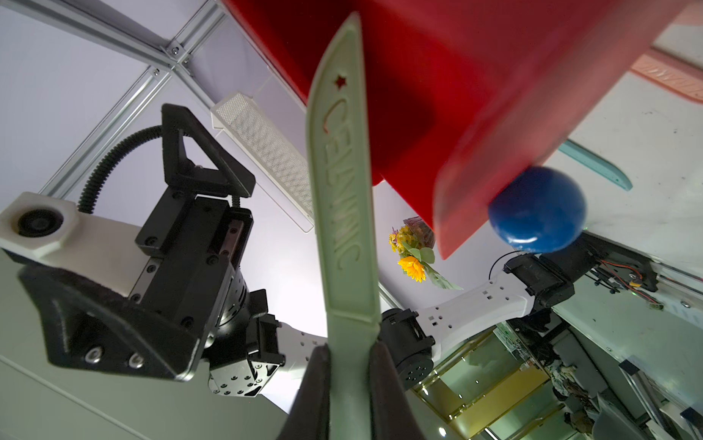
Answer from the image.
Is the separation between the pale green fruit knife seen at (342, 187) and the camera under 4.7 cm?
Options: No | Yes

No

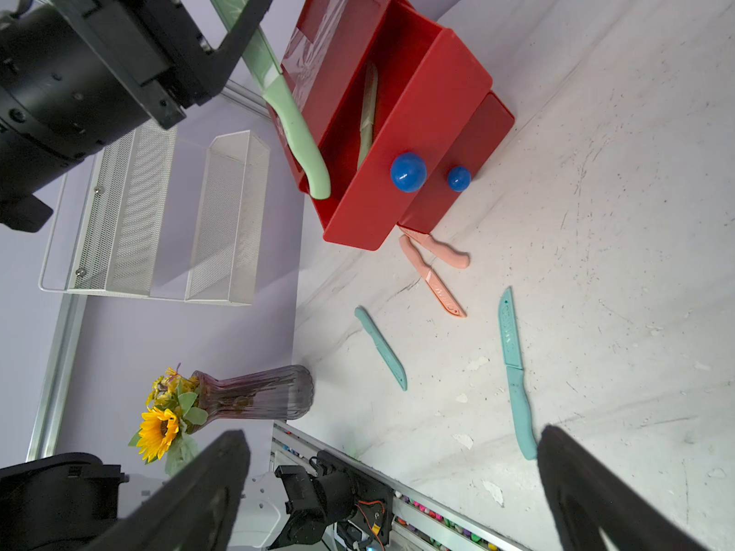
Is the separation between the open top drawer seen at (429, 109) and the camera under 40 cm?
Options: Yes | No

Yes

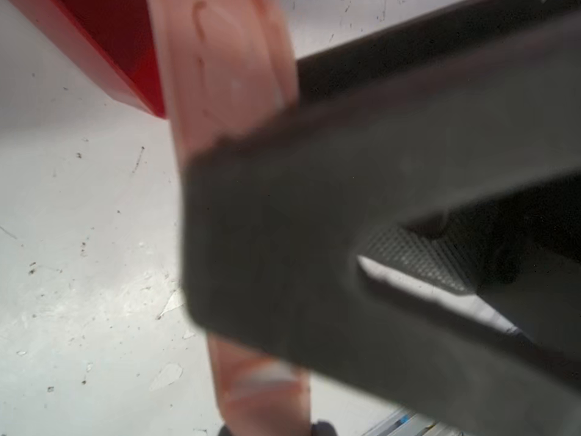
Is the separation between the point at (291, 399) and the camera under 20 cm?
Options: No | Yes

Yes

